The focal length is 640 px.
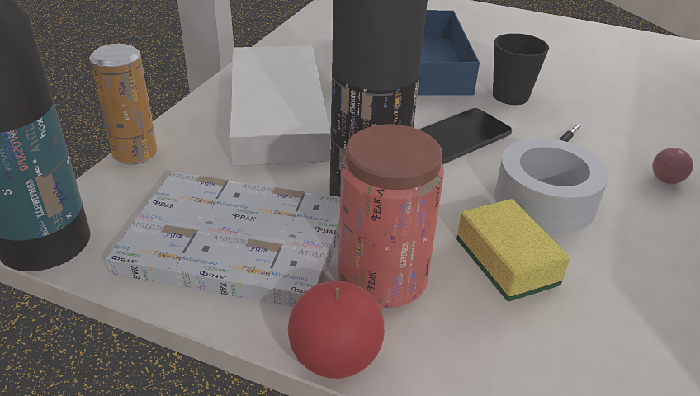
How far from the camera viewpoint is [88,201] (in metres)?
0.70

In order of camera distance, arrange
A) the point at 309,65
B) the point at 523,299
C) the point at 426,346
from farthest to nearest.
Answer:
the point at 309,65, the point at 523,299, the point at 426,346

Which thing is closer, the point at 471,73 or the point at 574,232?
the point at 574,232

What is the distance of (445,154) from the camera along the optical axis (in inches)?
31.02

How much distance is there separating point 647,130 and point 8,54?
2.508 feet

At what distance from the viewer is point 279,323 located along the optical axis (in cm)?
57.5

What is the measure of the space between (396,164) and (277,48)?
48.8 centimetres

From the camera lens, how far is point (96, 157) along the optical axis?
2.39 m

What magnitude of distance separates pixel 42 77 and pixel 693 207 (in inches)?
27.26

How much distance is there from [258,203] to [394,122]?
16.9 centimetres

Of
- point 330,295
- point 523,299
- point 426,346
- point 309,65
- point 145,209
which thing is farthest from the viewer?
point 309,65

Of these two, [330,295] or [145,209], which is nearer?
[330,295]

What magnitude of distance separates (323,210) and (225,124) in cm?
24.3

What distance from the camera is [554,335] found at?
57.5 cm

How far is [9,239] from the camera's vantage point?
1.943 ft

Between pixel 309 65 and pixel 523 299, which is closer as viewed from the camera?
pixel 523 299

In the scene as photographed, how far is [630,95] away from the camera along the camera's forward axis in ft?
3.10

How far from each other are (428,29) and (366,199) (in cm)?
62.9

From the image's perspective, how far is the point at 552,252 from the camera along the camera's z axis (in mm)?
606

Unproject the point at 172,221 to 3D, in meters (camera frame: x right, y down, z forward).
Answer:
(-0.180, 0.024, 0.651)

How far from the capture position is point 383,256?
21.57 inches

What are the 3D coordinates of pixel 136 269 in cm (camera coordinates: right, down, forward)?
(-20.2, 6.8, 60.4)

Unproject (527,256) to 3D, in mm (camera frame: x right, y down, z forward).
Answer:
(167, 55, 600)
